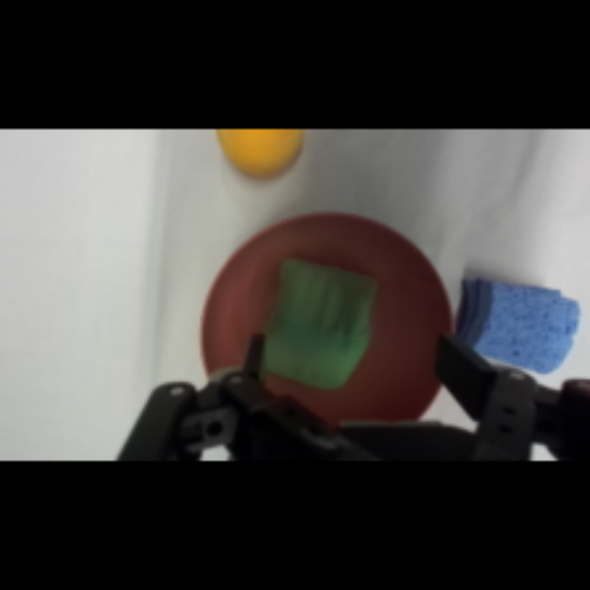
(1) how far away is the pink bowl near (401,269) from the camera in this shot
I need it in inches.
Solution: The depth is 9 inches.
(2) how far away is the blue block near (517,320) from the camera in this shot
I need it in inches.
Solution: The depth is 9 inches.
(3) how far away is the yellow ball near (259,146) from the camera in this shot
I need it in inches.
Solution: The depth is 8 inches.
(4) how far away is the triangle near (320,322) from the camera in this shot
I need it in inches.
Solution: The depth is 10 inches.
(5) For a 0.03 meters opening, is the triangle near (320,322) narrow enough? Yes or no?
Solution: no
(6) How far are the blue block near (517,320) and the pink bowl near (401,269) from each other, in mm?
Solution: roughly 95 millimeters
